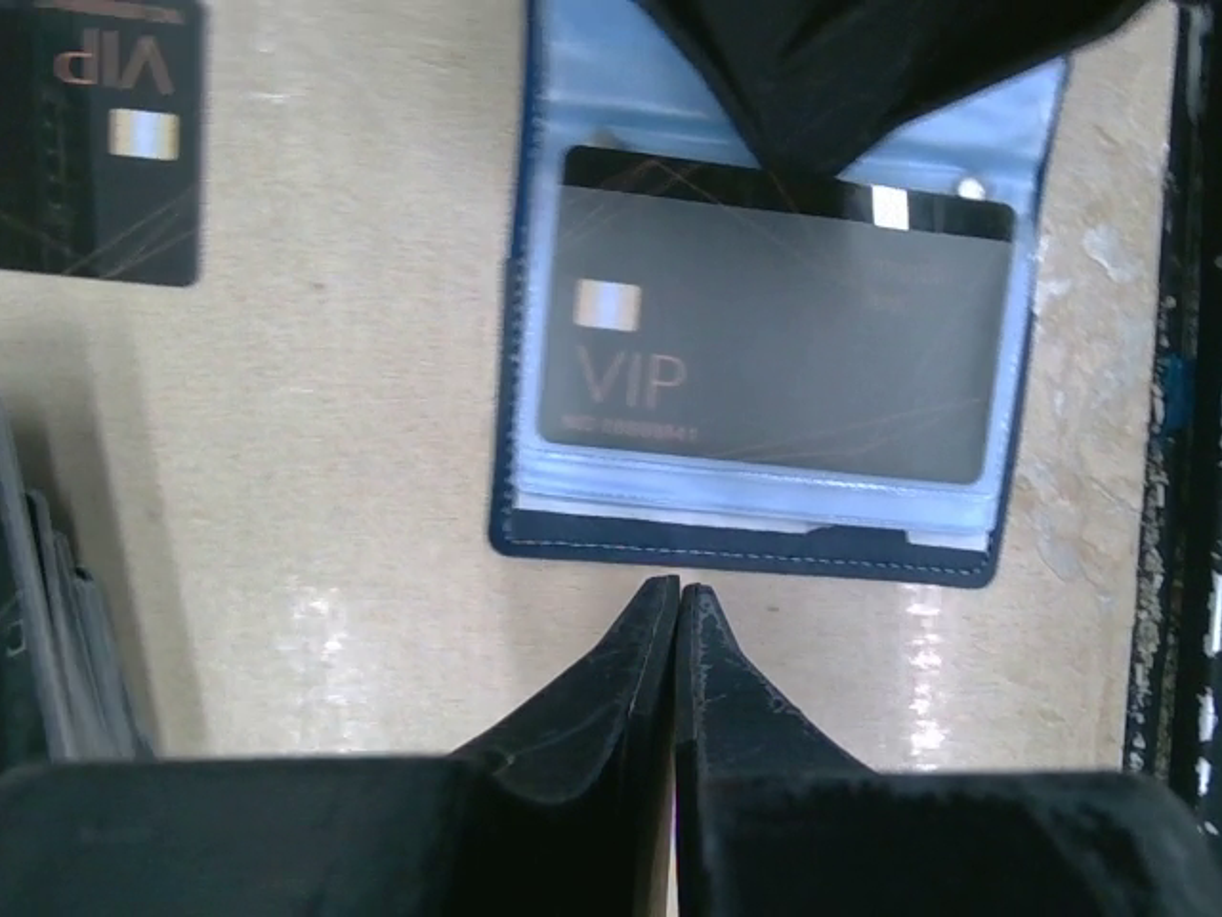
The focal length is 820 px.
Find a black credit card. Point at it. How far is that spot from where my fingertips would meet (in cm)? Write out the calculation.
Where the fingertips would meet: at (678, 600), depth ≈ 14.8 cm
Black credit card: at (774, 306), depth ≈ 15.3 cm
Forward = object depth - fingertip depth = 15.3 - 14.8 = 0.5 cm
Right of the fingertips ≈ 1.7 cm
Down from the fingertips ≈ -5.4 cm
Straight-line distance = sqrt(forward^2 + right^2 + down^2) = sqrt(0.5^2 + 1.7^2 + (-5.4)^2) = 5.7 cm
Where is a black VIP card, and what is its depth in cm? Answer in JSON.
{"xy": [50, 85], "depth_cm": 15.1}
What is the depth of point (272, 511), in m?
0.16
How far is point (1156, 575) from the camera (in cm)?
17.7
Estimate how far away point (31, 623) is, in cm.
13.8
